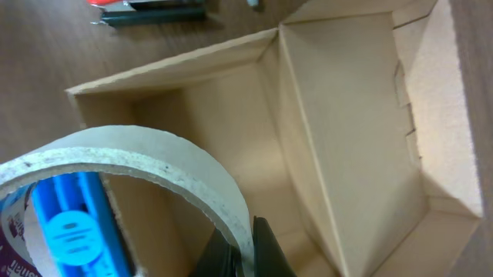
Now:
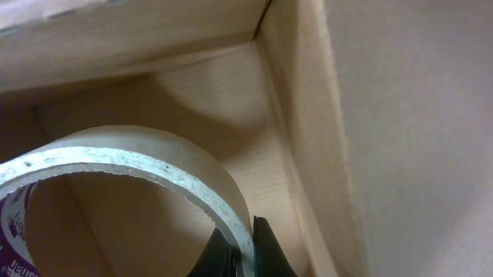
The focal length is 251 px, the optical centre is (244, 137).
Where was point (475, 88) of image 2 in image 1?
[348, 77]
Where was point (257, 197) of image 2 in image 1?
[261, 155]
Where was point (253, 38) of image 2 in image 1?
[257, 61]
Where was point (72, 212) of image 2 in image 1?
hidden
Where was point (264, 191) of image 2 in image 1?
[265, 151]
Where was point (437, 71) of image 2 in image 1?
[328, 69]
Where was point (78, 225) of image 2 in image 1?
hidden
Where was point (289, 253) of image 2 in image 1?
[282, 191]
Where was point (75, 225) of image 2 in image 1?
hidden
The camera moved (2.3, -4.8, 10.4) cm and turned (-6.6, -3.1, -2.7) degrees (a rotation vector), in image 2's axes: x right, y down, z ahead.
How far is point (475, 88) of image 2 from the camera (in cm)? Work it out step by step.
In image 1: (348, 77)
Lens distortion: small
Without the rotation = (348, 77) rotated by (6.6, 3.1, 2.7) degrees = (372, 49)
Disparity in x = 372 - 475 = -103 px
Pixels from centre = 372 - 244 = 128 px
Depth = (focal length · move right - pixels from centre · move ahead) / disparity = (251 · 2.3 - 128 · 10.4) / (-103) = (577.3 - 1331.2) / (-103) = -753.9 / (-103) = 7.3 cm
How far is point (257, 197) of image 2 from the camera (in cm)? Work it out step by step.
In image 1: (261, 155)
Lens distortion: small
Without the rotation = (261, 155) rotated by (6.6, 3.1, 2.7) degrees = (274, 127)
Disparity in y = 127 - 197 = -70 px
Pixels from centre = 127 - 137 = -10 px
Depth = (focal length · move down - pixels from centre · move ahead) / disparity = (251 · (-4.8) - (-10) · 10.4) / (-70) = (-1204.8 - (-104)) / (-70) = -1100.8 / (-70) = 15.7 cm
